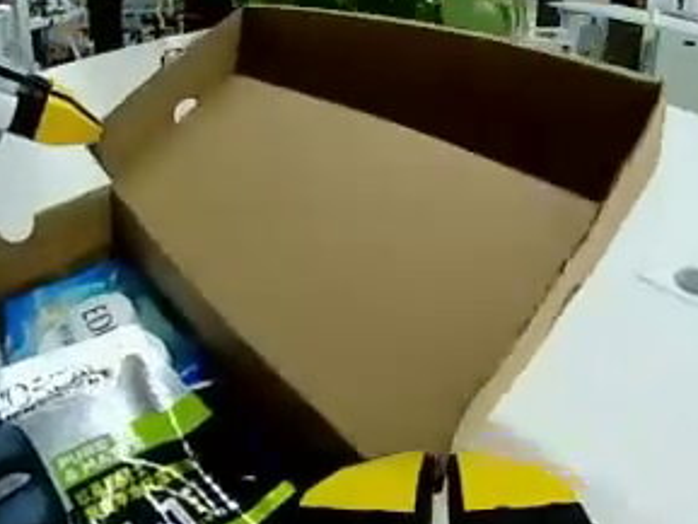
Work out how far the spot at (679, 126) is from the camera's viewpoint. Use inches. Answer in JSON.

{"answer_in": 26.5}

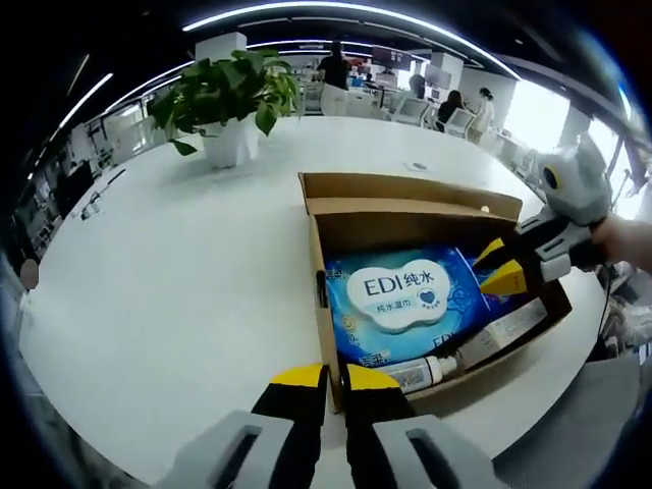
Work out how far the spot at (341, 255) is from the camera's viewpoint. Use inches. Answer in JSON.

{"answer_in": 8.8}

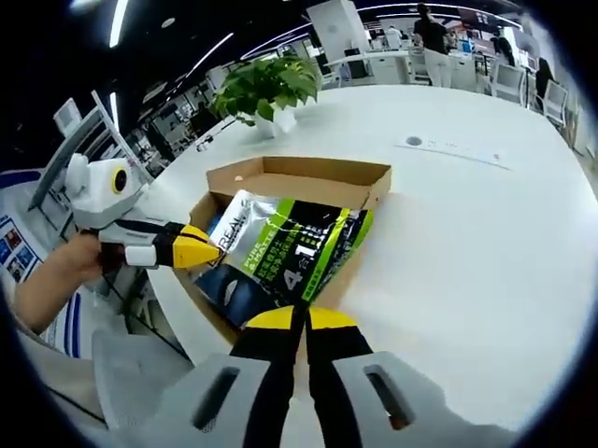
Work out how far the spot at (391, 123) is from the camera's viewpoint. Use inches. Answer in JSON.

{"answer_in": 17.9}

